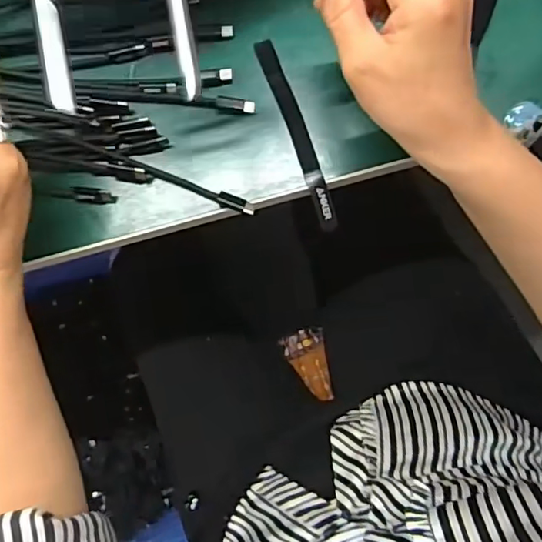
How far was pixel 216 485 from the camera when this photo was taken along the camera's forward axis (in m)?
0.521

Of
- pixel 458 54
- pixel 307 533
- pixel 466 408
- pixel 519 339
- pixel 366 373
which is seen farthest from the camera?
pixel 366 373

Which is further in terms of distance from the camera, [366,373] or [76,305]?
[76,305]

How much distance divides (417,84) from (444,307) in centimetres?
34.5

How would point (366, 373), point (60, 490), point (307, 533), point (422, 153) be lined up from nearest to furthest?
1. point (422, 153)
2. point (60, 490)
3. point (307, 533)
4. point (366, 373)

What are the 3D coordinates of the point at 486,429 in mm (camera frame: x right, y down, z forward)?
(173, 127, 443)

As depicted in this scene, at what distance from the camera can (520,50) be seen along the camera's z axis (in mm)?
372

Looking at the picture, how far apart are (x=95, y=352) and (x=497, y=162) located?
0.930 meters

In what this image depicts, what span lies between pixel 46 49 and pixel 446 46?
0.598 ft

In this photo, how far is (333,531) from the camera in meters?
0.362

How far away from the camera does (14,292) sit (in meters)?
0.335

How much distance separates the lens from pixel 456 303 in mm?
559

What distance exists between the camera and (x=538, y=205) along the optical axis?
0.313m

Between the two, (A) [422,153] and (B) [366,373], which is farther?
(B) [366,373]

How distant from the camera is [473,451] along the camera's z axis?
1.398 ft

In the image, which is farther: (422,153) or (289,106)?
(289,106)

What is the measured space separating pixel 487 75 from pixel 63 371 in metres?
0.957

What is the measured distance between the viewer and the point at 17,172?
12.34 inches

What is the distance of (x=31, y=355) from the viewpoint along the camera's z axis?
0.349m

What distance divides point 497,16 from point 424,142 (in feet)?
0.474

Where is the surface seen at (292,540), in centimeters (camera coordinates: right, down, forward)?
(1.6, 20.2, 41.5)

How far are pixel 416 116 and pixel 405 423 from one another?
0.257m

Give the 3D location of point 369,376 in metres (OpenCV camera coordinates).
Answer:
(0.107, 0.115, 0.600)
